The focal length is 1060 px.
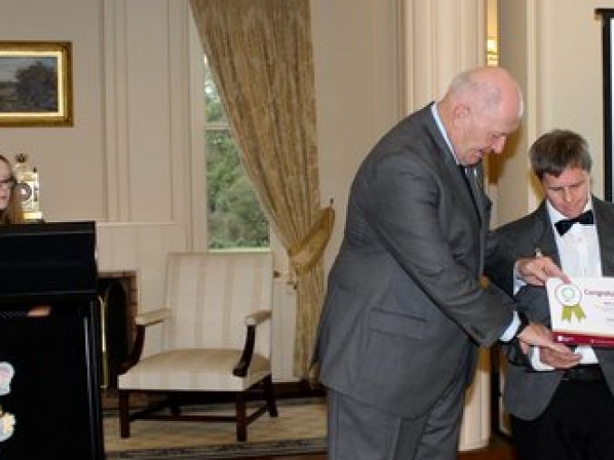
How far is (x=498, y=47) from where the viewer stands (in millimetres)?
5157

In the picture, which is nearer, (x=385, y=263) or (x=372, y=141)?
(x=385, y=263)

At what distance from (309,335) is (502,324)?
4.12 m

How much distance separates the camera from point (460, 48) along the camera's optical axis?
489 cm

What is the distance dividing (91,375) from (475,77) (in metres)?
1.34

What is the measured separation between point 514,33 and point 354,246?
8.32 feet

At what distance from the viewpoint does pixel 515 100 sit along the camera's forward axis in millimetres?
2701

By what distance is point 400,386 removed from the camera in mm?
2779

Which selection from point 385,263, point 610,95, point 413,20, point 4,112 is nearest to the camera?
point 385,263

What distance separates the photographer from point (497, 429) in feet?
18.0

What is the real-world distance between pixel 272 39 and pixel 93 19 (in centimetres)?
115

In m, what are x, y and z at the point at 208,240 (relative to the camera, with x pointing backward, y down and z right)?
(-6.94, 0.07, -0.65)

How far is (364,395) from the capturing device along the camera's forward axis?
9.14ft

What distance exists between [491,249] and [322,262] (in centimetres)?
388

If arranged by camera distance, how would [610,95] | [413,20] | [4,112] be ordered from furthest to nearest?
1. [4,112]
2. [413,20]
3. [610,95]

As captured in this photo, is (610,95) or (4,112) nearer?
(610,95)

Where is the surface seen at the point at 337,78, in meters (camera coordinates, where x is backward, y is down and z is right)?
(-7.01, -1.00, 0.20)

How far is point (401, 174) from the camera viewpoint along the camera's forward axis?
2672 mm

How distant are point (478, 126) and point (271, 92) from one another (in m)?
4.18

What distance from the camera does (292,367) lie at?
6.96m

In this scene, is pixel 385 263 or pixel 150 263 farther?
pixel 150 263

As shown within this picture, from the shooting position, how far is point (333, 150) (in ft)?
23.0

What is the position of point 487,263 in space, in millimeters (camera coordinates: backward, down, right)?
(-3132, 99, 528)
